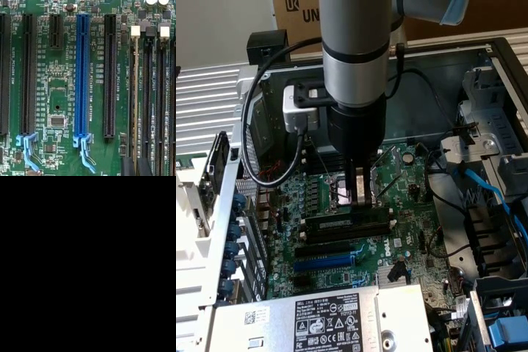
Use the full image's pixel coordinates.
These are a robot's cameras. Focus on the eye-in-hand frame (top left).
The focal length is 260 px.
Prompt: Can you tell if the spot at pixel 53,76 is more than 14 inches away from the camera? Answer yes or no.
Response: no

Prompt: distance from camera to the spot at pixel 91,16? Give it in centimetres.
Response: Depth: 19.8 centimetres.

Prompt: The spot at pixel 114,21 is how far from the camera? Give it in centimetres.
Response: Estimated at 19.1 centimetres.

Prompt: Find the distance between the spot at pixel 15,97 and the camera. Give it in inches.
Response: About 8.1 inches from the camera.

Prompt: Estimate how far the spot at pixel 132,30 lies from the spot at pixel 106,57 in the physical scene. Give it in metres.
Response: approx 0.030 metres

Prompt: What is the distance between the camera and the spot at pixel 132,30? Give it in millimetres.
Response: About 176 millimetres.

